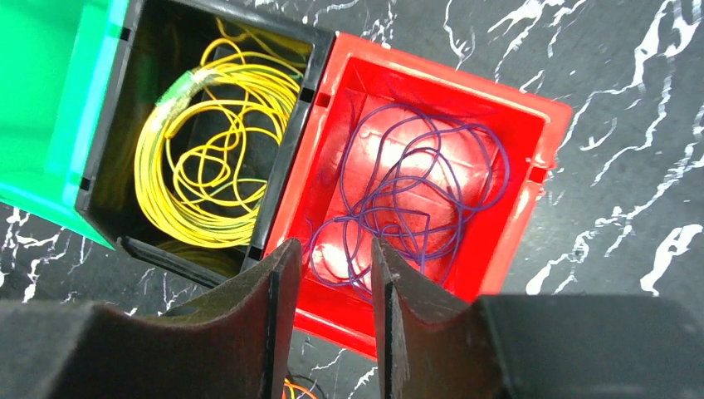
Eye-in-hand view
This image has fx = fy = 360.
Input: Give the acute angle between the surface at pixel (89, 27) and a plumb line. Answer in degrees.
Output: 87
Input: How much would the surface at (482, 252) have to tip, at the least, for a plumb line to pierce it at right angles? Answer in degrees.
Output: 84
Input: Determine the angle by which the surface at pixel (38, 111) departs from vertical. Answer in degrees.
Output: 1
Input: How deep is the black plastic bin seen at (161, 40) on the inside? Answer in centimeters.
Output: 7.5
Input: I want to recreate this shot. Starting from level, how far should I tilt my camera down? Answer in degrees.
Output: 80
